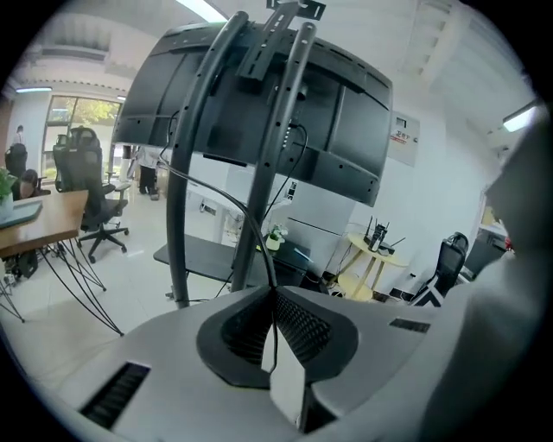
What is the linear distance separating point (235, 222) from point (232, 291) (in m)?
1.79

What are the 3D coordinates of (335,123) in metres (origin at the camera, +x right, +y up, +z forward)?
(0.210, 0.326, 0.367)

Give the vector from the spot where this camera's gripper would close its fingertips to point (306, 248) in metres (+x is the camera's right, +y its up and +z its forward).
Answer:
(0.288, -0.224, 1.068)

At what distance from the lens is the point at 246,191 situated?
2.776 ft

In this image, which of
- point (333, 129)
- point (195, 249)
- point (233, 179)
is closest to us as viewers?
point (333, 129)

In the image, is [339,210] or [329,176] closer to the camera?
[329,176]

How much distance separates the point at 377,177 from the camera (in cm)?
44.0

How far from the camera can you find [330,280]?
4.438ft

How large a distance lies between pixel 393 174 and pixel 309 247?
4.049 ft

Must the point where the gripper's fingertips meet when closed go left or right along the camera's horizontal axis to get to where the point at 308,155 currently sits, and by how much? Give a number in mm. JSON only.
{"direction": "right", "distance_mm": 99}

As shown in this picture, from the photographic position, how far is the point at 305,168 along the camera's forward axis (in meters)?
0.39

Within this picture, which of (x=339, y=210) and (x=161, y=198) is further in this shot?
(x=161, y=198)

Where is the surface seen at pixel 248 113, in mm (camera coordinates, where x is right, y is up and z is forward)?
(-74, 302, 312)

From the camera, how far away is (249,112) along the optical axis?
0.31 metres

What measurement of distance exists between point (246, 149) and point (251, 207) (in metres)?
0.17

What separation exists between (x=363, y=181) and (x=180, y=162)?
563mm

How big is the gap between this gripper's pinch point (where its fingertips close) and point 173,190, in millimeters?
320

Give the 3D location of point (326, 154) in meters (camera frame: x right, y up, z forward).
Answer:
(0.163, 0.201, 0.373)

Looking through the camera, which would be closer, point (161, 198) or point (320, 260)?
point (320, 260)

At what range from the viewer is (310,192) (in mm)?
1118

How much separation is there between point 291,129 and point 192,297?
1242mm

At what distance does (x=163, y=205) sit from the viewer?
2.27 meters

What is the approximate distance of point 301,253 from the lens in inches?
40.76

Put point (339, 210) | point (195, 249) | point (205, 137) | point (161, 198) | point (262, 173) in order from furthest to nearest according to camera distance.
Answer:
point (161, 198)
point (339, 210)
point (195, 249)
point (205, 137)
point (262, 173)

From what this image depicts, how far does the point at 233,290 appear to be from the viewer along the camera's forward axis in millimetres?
371

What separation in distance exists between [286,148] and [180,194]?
326mm

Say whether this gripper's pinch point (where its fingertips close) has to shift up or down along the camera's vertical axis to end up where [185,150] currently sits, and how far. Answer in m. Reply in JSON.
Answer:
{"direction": "up", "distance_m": 0.212}
